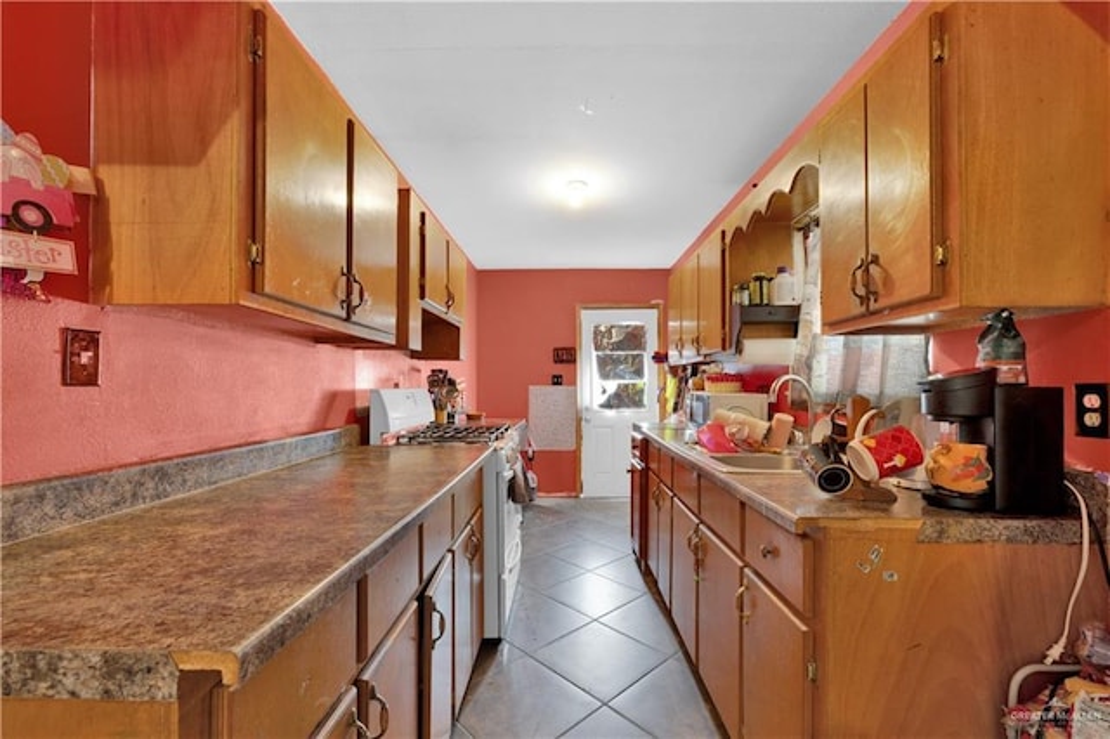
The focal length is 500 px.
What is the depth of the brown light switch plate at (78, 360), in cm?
101.2
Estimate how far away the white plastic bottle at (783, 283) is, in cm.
255.1
